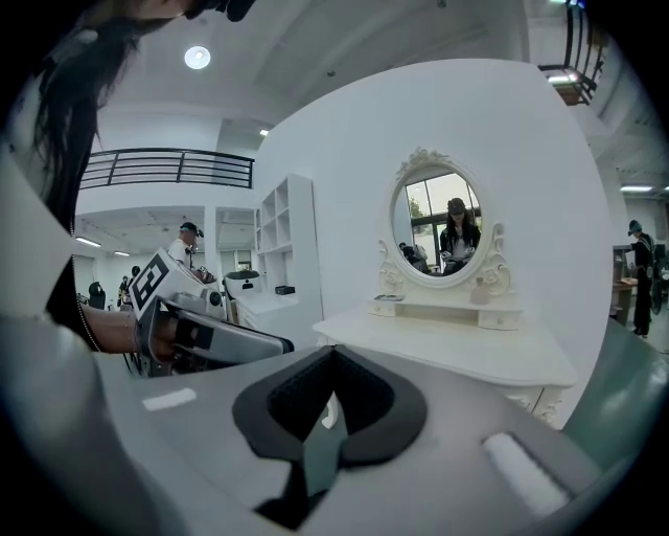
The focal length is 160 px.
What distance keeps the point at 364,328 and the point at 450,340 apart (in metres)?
0.353

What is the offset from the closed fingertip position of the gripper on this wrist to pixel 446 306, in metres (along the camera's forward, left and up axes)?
(0.450, -0.460, -0.107)

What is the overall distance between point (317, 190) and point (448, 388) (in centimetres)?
155.5

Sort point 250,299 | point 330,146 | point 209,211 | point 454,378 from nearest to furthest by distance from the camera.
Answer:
point 454,378
point 330,146
point 250,299
point 209,211

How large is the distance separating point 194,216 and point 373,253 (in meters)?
3.576

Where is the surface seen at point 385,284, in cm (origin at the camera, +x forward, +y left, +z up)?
(87.7, -28.5, -10.0)

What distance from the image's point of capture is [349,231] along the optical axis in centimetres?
111.1

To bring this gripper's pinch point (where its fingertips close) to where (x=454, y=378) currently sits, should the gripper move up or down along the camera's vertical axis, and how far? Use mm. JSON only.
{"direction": "down", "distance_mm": 242}

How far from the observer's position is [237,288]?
207.5 cm

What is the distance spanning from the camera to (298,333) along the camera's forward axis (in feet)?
4.198

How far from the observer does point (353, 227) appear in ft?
3.525

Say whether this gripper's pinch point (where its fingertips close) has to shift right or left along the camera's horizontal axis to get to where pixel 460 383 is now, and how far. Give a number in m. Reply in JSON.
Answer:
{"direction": "right", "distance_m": 0.335}

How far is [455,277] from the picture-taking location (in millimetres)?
616

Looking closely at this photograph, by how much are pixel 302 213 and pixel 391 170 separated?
0.815 m

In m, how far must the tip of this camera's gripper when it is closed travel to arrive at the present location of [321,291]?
1.338

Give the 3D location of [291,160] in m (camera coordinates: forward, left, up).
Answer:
(1.725, 0.551, 1.324)

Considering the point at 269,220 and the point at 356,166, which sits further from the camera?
the point at 269,220

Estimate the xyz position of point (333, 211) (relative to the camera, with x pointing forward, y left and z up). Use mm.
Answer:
(1216, 10, 434)

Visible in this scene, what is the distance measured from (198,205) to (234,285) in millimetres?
1802

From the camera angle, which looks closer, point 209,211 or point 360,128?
point 360,128

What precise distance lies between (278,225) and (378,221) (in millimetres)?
957

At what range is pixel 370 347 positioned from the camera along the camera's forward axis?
517mm

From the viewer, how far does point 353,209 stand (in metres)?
1.062

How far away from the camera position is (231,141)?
3103 mm

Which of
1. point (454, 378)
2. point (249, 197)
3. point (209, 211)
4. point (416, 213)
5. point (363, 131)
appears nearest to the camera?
point (454, 378)

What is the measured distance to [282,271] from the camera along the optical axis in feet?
6.010

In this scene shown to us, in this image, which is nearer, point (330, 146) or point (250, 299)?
point (330, 146)
